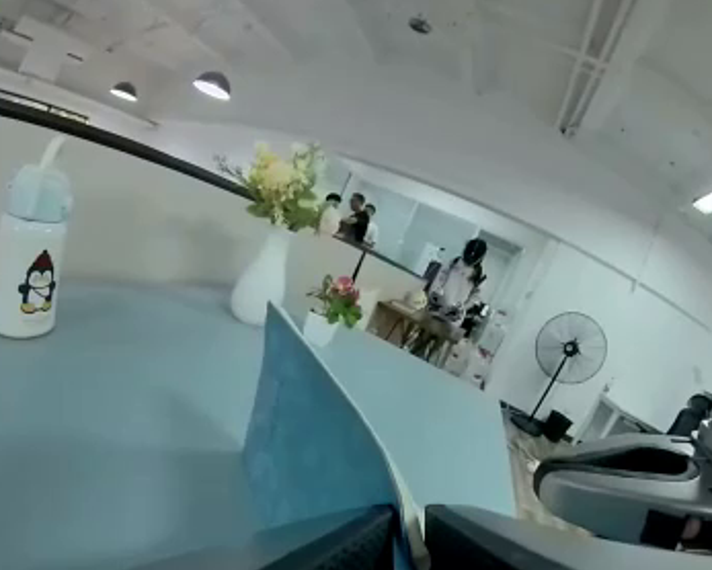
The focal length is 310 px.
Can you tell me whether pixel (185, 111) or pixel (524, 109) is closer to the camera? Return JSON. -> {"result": "pixel (524, 109)"}
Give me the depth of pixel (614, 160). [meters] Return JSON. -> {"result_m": 2.97}
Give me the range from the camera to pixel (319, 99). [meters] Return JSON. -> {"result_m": 4.34}
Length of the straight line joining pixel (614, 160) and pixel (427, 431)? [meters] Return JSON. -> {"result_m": 4.28}
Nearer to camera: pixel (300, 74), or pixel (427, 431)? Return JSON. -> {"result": "pixel (427, 431)"}
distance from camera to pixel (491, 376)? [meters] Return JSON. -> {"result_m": 3.32}
